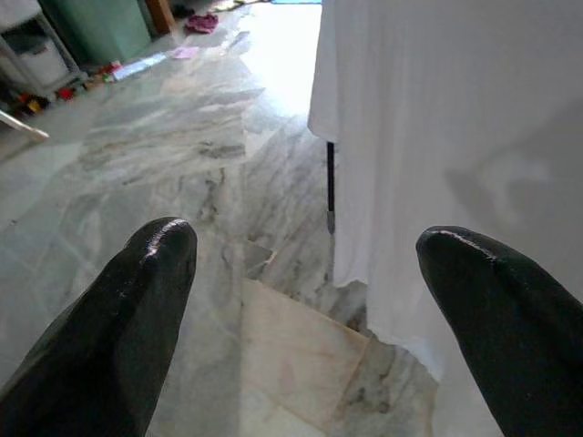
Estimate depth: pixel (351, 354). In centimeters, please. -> 80.4
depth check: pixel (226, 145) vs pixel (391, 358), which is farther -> pixel (226, 145)
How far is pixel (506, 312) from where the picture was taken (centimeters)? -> 7.0
